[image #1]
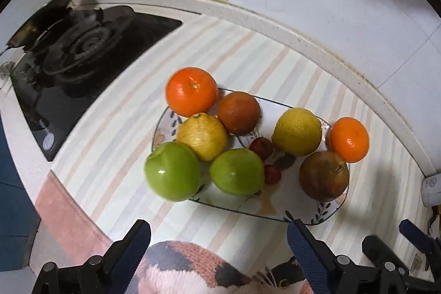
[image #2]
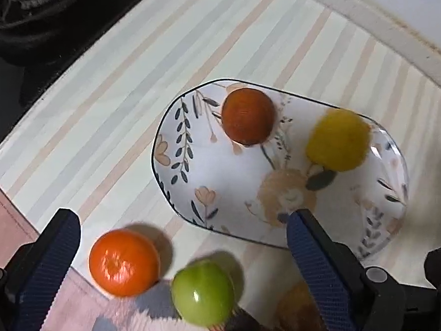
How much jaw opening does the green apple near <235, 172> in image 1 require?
Approximately 6.0 cm.

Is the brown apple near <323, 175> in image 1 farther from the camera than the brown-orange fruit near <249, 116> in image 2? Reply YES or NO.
NO.

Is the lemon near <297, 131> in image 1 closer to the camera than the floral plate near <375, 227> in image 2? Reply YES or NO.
YES.

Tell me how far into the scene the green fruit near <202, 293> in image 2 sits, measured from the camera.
Approximately 22.1 cm.

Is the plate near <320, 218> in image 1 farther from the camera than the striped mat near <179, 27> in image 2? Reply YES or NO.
NO.

